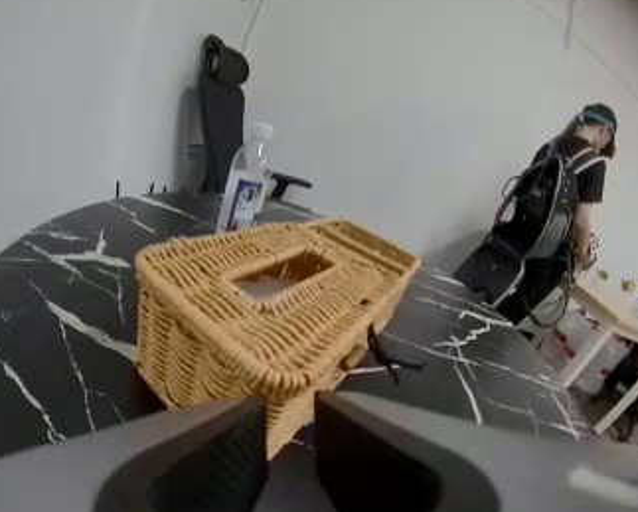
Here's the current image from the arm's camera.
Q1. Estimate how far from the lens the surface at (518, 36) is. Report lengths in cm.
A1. 132.5 centimetres

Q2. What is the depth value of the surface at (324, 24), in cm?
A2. 126.7 centimetres

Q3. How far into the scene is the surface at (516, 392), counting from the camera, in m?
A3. 0.329 metres

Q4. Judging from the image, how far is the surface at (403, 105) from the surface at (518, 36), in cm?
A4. 83.7 centimetres

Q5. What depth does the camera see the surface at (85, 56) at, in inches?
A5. 19.3 inches

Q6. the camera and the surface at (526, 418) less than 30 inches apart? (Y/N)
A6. Y

